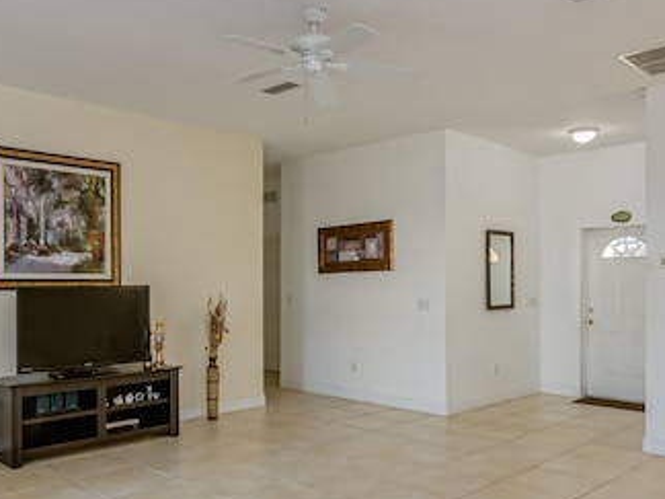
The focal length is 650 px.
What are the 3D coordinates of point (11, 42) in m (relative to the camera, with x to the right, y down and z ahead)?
(-2.05, -1.31, 4.20)

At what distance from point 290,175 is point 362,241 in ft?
4.96

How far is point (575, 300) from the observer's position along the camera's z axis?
7.77 metres

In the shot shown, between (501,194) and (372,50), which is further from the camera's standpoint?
(501,194)

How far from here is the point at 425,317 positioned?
678cm

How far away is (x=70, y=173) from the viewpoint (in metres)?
5.44

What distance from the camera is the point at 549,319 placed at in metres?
7.99

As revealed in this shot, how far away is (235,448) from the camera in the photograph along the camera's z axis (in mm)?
5137

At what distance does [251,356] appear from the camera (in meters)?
6.85

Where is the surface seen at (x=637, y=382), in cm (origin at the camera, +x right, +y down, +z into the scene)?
(339, 150, 719)

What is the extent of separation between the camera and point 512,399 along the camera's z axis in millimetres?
7429

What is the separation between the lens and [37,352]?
15.9ft

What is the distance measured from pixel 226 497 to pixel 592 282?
17.8 feet

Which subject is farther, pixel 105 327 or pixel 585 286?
pixel 585 286

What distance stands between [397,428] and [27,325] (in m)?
3.31

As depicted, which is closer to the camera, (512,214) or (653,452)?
(653,452)

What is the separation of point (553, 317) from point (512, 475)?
385 cm

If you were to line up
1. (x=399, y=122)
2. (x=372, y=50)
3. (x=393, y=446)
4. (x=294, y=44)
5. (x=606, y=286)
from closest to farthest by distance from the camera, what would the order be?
(x=294, y=44) < (x=372, y=50) < (x=393, y=446) < (x=399, y=122) < (x=606, y=286)

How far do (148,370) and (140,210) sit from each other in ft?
4.90

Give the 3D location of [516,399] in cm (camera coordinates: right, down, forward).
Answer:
(213, 176, 746)

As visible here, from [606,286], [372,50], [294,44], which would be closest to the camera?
[294,44]

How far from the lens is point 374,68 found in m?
3.68

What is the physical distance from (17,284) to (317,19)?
321 centimetres
